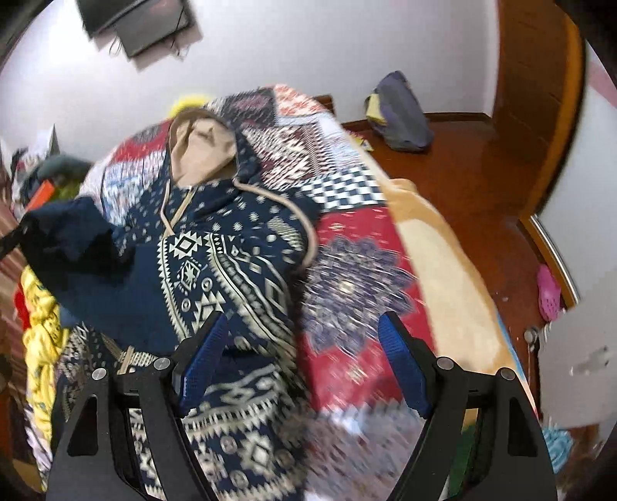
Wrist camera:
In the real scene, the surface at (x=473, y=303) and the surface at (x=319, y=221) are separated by 189 millimeters, point to point.
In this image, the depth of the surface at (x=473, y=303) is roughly 188 millimeters.
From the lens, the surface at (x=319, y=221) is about 260 millimeters away.
